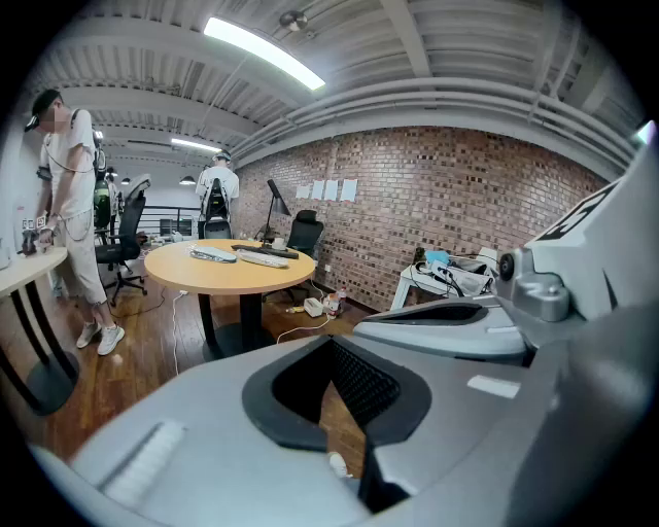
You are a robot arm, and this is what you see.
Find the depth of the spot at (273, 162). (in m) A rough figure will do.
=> Around 3.05 m
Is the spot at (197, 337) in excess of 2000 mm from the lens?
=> No
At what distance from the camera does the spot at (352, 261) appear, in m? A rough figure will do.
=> Around 2.06 m
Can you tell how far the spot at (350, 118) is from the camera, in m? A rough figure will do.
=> Around 1.86 m
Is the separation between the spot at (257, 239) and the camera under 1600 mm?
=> No
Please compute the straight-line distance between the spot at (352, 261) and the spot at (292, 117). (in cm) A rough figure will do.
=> Around 250 cm
